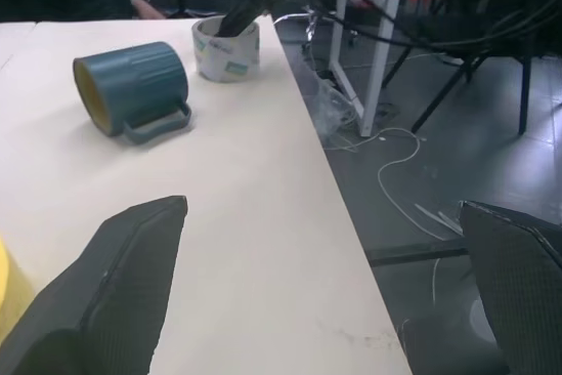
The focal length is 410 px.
(1) Give the position of the dark teal mug in the camera frame (x right, y down, z forward), in m.
Solution: (-0.164, -0.101, 0.410)
(2) Estimate the offset from the camera to the tape roll in m, expressed along x right, y down, z forward.
Solution: (-0.089, -0.167, 0.533)
